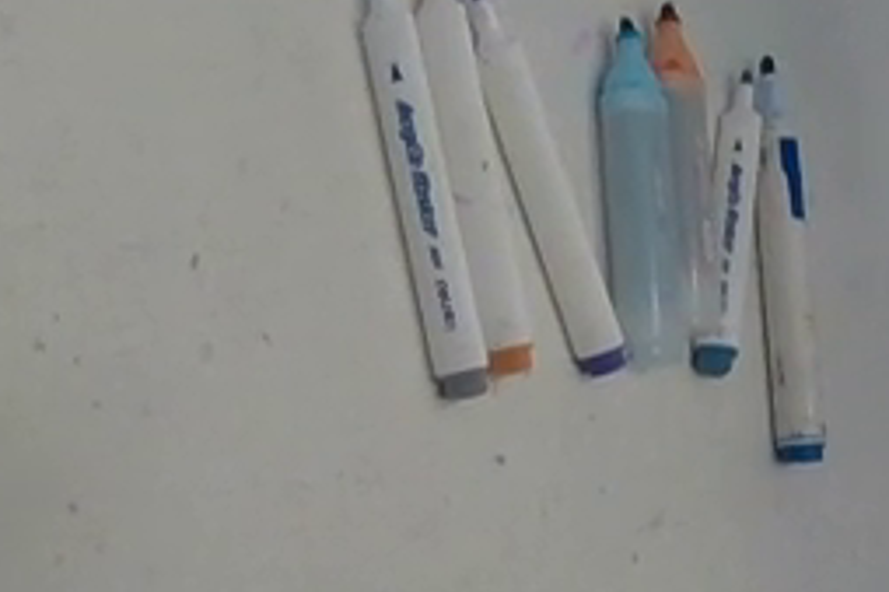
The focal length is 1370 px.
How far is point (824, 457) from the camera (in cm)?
44.9
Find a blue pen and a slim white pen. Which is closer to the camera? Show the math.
Blue pen: at (635, 110), depth ~ 38.7 cm
Slim white pen: at (386, 33), depth ~ 32.2 cm
Comparison: 32.2 < 38.7
Closer: slim white pen
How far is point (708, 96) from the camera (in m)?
0.443
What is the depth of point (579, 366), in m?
0.375
